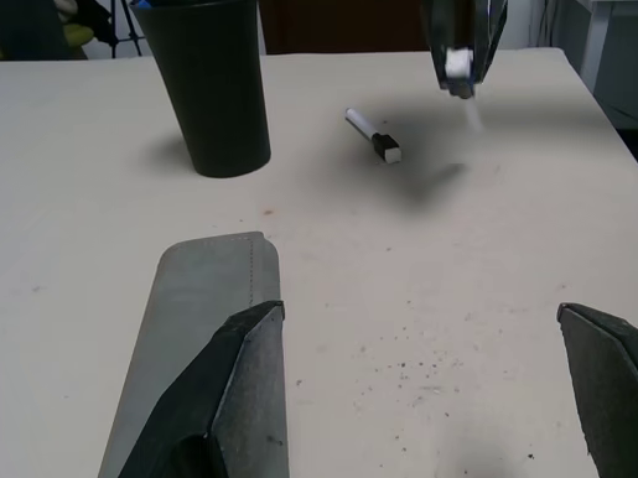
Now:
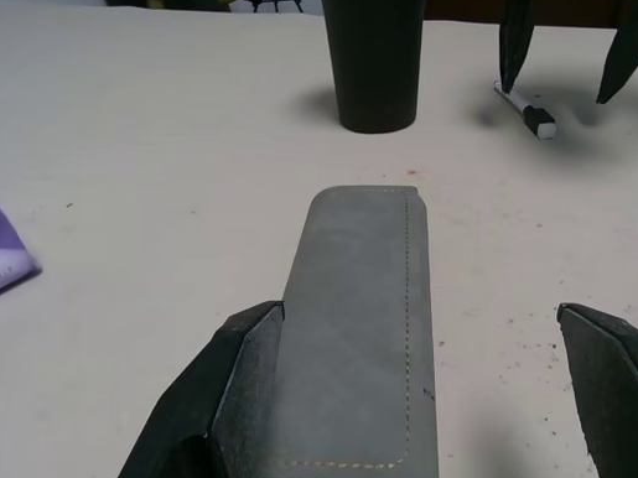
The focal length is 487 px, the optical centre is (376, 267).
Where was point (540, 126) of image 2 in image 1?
[387, 152]
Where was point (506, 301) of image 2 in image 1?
[358, 329]
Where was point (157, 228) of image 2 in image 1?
out of view
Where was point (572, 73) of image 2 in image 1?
[416, 96]
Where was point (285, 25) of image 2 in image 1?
[135, 70]
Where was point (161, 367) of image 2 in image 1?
[1, 467]
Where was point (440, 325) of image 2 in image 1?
[297, 364]
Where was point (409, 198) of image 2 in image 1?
[255, 244]
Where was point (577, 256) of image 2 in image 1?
[423, 274]
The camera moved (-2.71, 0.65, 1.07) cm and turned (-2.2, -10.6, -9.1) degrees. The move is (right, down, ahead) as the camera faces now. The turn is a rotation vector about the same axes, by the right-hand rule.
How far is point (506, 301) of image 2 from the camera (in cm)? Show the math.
In image 1: (358, 329)
Lens distortion: small
Corrected for the turn = (358, 329) rotated by (2.2, 10.6, 9.1) degrees = (440, 314)
Shift in x = 440 - 506 = -66 px
Pixels from centre = 440 - 376 = 64 px
Depth = (focal length * move right - pixels from centre * move ahead) / shift = (487 * (-2.71) - 64 * 1.07) / (-66) = (-1319.77 - 68.48) / (-66) = -1388.25 / (-66) = 21.0 cm
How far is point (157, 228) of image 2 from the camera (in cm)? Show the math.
In image 1: out of view, so can't triangulate
Depth by eye ~ 26.8 cm
